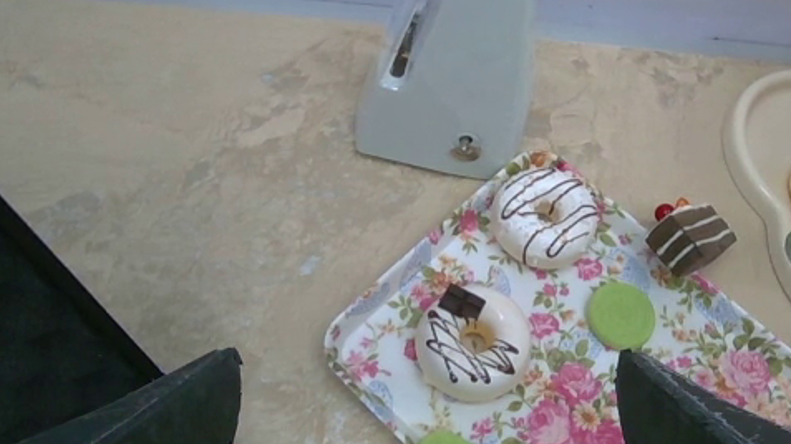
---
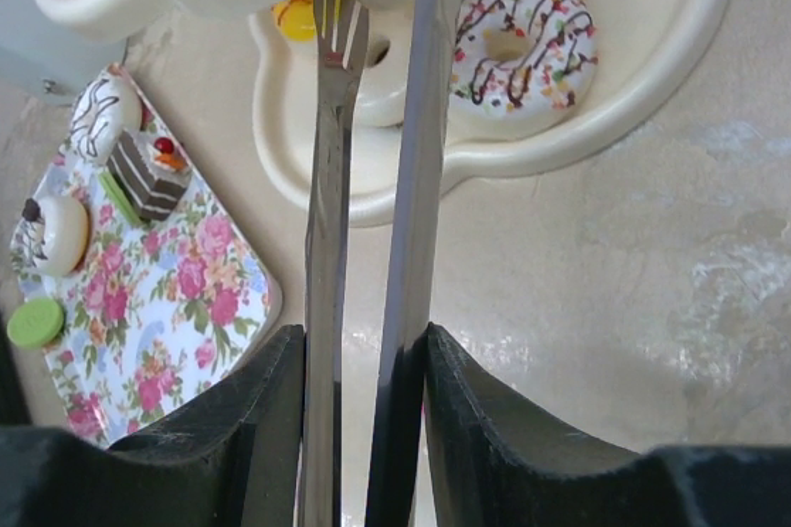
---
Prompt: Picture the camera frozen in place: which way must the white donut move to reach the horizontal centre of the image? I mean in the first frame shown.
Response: left

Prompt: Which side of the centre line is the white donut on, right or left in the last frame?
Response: right

